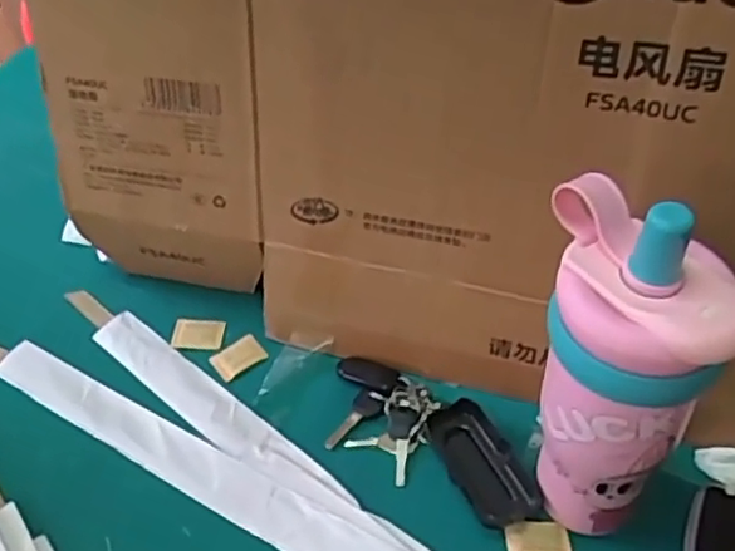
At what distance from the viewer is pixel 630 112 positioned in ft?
1.794

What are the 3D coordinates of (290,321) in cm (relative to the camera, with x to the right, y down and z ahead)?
(-7.5, 4.5, 75.1)

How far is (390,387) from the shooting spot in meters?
0.710

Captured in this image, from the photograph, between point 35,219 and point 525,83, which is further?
point 35,219

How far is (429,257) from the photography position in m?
0.664

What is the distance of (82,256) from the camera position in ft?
2.848

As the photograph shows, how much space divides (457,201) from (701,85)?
195mm

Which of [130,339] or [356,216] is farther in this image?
[130,339]

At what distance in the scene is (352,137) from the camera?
625 millimetres

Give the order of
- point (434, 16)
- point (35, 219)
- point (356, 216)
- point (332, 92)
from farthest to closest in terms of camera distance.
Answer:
point (35, 219) → point (356, 216) → point (332, 92) → point (434, 16)

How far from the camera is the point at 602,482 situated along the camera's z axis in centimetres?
55.4

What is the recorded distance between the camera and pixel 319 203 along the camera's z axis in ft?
2.218

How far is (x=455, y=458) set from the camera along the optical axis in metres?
0.668

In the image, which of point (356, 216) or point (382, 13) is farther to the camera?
point (356, 216)

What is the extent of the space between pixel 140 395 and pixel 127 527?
5.29 inches

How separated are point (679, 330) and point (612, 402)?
0.073 meters

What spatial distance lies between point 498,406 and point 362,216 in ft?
0.705

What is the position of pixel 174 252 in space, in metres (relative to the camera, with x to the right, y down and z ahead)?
(-0.197, -0.023, 0.776)

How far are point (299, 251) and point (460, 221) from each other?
158mm

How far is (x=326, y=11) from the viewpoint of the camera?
1.822 ft

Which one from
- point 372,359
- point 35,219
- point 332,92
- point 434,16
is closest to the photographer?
point 434,16

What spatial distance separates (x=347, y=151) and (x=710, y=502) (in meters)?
0.399

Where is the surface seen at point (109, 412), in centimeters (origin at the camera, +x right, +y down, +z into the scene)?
(-24.2, 12.8, 71.7)
